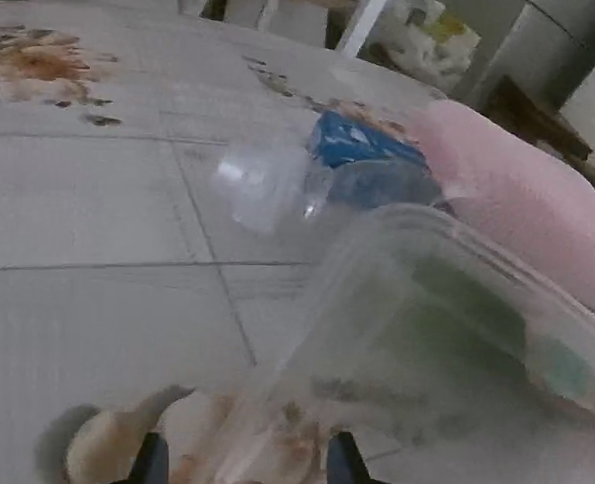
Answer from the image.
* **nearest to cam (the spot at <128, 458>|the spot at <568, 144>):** spot at <128, 458>
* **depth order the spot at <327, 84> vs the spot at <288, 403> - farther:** spot at <327, 84>
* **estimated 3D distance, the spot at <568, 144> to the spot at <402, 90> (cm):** 112.3
